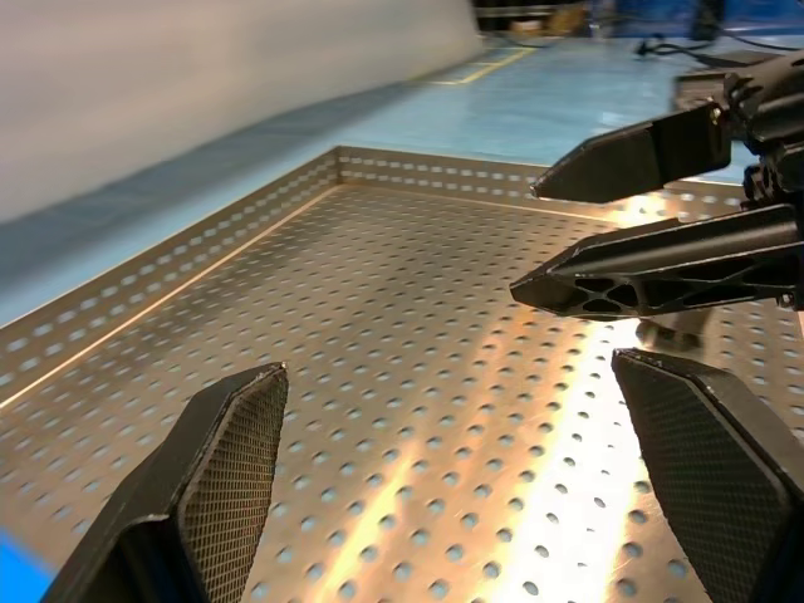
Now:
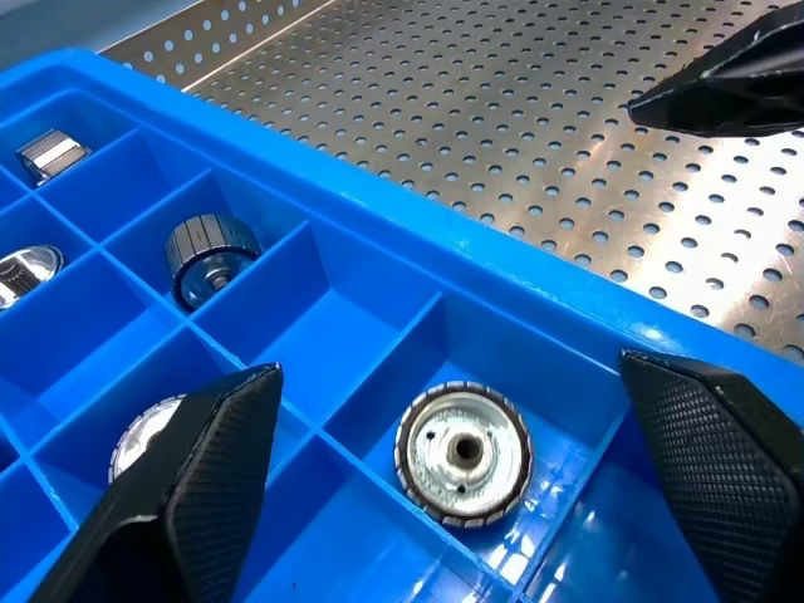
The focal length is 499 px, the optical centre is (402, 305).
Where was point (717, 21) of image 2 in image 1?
hidden
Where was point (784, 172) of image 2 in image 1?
hidden
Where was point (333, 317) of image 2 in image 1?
out of view
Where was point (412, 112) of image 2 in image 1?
hidden
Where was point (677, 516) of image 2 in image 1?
on the gripper
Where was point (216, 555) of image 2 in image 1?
on the gripper
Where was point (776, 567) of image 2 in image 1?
on the gripper
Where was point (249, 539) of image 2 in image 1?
on the gripper
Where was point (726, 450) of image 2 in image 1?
on the gripper
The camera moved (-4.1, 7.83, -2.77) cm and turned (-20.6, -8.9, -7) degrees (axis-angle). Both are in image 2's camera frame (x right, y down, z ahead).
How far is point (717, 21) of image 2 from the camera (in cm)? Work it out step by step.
Same point in image 1: hidden, so can't triangulate
Depth ~ 32.2 cm
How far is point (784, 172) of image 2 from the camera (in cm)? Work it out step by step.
Same point in image 1: hidden, so can't triangulate
Depth ~ 23.3 cm
